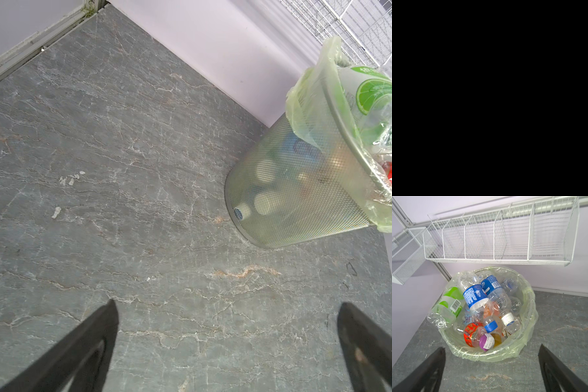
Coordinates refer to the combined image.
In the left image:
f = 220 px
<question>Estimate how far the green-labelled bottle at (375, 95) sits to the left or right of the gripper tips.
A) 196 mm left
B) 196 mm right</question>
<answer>B</answer>
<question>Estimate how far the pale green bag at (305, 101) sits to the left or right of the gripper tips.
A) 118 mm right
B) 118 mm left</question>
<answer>A</answer>
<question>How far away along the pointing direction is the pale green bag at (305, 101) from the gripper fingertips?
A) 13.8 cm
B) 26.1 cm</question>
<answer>B</answer>
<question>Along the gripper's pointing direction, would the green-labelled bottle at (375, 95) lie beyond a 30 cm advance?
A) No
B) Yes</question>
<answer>A</answer>
